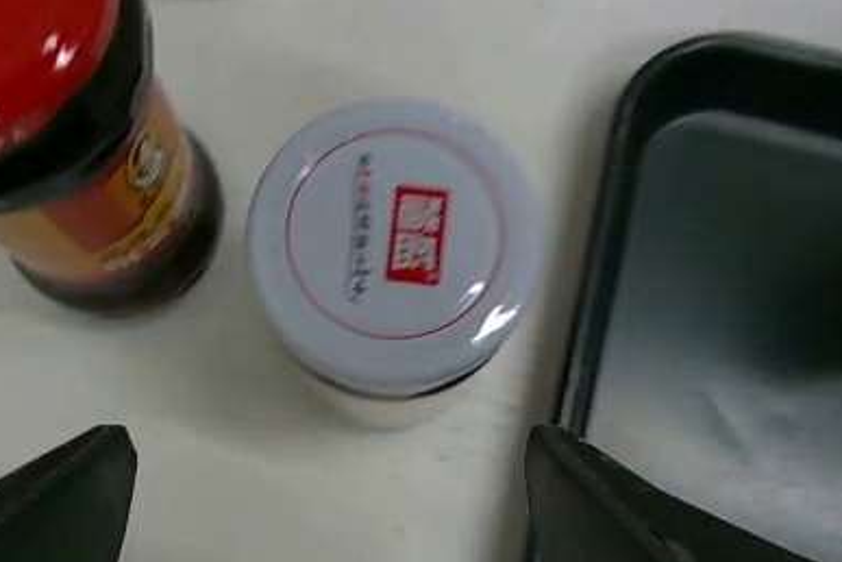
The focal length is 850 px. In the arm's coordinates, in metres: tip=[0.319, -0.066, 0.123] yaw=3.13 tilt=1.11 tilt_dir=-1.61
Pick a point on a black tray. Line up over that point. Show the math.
Black tray: at (745, 101)
Spot straight below the gripper: (326, 489)
Error right in the image ≈ 0.136 m
Error up in the image ≈ 0.122 m
Image right, in the arm's axes = (cos(yaw), sin(yaw)) = (cos(3.13), sin(3.13)) = (-1.000, 0.012)
Image up, in the arm's axes = (-sin(yaw), cos(yaw)) = (-0.012, -1.000)
Move = error right * image right + error up * image up = 0.136 * (-1.000, 0.012) + 0.122 * (-0.012, -1.000) = (-0.137, -0.120) m
New position = tip + move = (0.319, -0.066) + (-0.137, -0.120) = (0.182, -0.186) m
Distance to move = sqrt((-0.137)^2 + (-0.120)^2) = 0.182 m
Lined up before moving (within 0.02 m)? 0.182 >= 0.02, so no
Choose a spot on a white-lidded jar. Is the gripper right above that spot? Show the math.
White-lidded jar: at (392, 236)
Spot straight below the gripper: (326, 489)
Error right in the image ≈ 0.013 m
Error up in the image ≈ 0.044 m
Image right, in the arm's axes = (cos(yaw), sin(yaw)) = (cos(3.13), sin(3.13)) = (-1.000, 0.012)
Image up, in the arm's axes = (-sin(yaw), cos(yaw)) = (-0.012, -1.000)
Move = error right * image right + error up * image up = 0.013 * (-1.000, 0.012) + 0.044 * (-0.012, -1.000) = (-0.014, -0.044) m
New position = tip + move = (0.319, -0.066) + (-0.014, -0.044) = (0.305, -0.110) m
Distance to move = sqrt((-0.014)^2 + (-0.044)^2) = 0.046 m
Lined up (within 0.02 m)? 0.046 >= 0.02, so no
